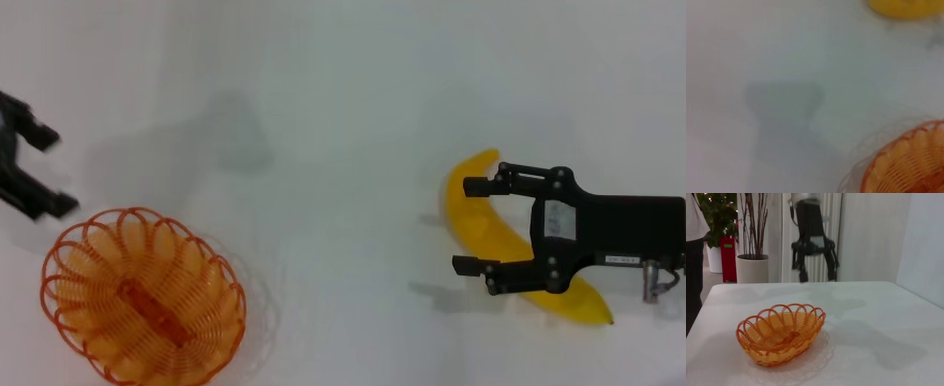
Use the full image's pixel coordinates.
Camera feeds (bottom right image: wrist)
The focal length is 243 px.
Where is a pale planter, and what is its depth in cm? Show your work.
Pixel: (752, 266)
Opposite edges: (736, 268), (768, 268)
Span in pixels = 768 - 736 = 32 px
True span ≈ 30.4 cm
Distance = focal length · true span / span in pixels = 243 · 30.4 / 32 = 230.8 cm
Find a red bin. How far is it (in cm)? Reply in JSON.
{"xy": [728, 257], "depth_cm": 289.0}
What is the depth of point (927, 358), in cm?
40.8
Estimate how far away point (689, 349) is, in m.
0.40
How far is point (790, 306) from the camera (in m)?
0.60
